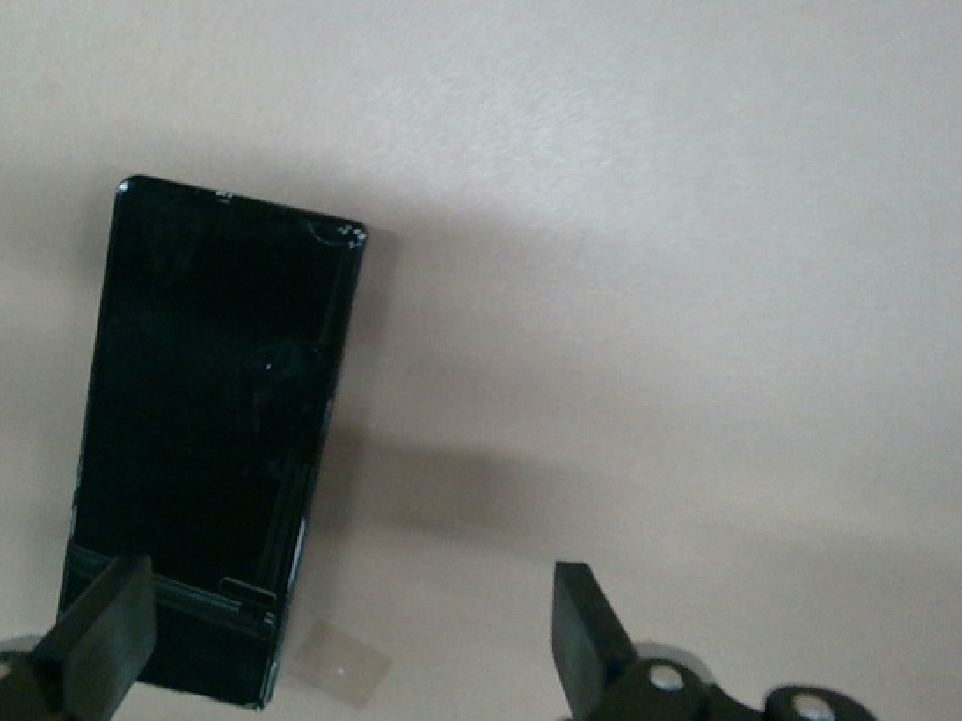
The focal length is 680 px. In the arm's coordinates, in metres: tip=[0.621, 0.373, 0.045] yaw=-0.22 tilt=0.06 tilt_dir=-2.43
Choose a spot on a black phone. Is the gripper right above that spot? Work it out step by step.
Black phone: at (229, 289)
Where the gripper would land: (373, 489)
Offset right in the picture ~ -0.037 m
Offset up in the picture ~ 0.066 m
Picture right, in the arm's axes = (cos(yaw), sin(yaw)) = (cos(-0.22), sin(-0.22)) = (0.976, -0.218)
Picture up, in the arm's axes = (-sin(yaw), cos(yaw)) = (0.218, 0.976)
Move = offset right * picture right + offset up * picture up = -0.037 * (0.976, -0.218) + 0.066 * (0.218, 0.976) = (-0.022, 0.072) m
Goal = tip + move = (0.621, 0.373) + (-0.022, 0.072) = (0.599, 0.445) m
Distance to move = sqrt((-0.022)**2 + 0.072**2) = 0.075 m
Lined up (within 0.02 m)? 0.075 >= 0.02, so no
